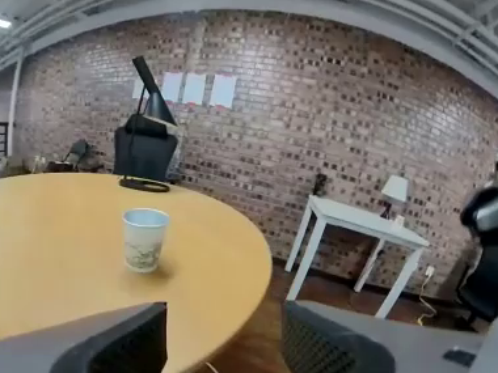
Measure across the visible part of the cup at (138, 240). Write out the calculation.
True size ~ 5.7 cm
Endpoints: (125, 240), (163, 240)
Size in pixels = 163 - 125 = 38 px
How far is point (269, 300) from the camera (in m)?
1.374
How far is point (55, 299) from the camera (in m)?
0.189
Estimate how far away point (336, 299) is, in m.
1.498
